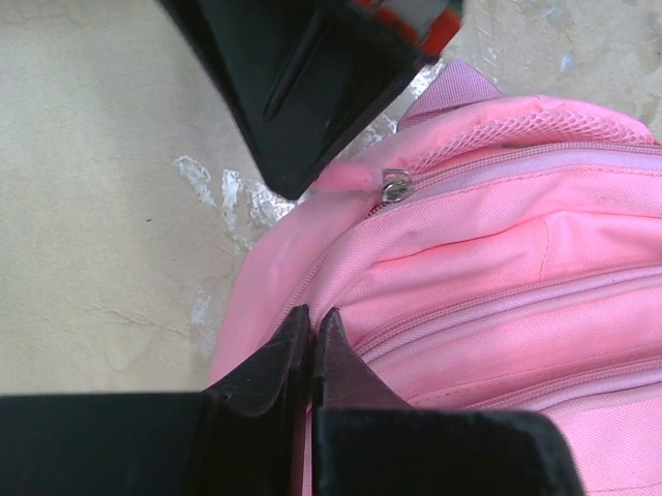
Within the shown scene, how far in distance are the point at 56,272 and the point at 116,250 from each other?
1.49 inches

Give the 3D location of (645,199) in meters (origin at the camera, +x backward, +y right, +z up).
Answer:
(-0.163, 0.126, 0.021)

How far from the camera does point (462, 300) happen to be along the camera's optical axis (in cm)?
15.1

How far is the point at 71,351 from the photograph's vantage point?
0.781 feet

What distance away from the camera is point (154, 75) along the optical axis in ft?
0.724

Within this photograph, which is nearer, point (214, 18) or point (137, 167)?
point (214, 18)

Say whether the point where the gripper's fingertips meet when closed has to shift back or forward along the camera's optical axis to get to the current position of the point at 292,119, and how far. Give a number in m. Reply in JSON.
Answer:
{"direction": "back", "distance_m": 0.030}

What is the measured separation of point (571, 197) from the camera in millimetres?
160

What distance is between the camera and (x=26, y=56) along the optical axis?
0.218m

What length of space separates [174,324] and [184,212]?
67mm

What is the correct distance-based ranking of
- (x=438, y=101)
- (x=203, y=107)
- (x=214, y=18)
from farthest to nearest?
(x=203, y=107) > (x=438, y=101) > (x=214, y=18)

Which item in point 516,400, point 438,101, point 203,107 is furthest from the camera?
point 203,107

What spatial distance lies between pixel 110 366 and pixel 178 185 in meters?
0.117

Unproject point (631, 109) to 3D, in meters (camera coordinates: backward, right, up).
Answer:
(-0.230, 0.170, 0.082)

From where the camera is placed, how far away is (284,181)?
0.463 feet

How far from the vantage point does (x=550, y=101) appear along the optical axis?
6.43 inches

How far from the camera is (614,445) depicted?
14.4cm

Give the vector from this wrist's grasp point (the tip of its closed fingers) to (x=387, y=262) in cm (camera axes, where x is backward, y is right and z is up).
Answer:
(0.0, 2.6, 2.0)

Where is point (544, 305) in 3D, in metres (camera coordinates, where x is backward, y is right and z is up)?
(-0.152, 0.078, -0.020)

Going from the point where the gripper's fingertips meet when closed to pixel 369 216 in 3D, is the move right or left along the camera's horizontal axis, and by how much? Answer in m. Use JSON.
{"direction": "right", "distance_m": 0.020}

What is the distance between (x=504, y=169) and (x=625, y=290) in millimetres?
69

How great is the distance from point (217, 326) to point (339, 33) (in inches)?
7.41

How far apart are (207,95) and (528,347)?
0.202 meters

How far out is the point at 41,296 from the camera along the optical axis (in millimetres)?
234

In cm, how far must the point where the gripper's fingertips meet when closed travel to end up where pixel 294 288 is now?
1.4

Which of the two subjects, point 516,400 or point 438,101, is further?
point 438,101
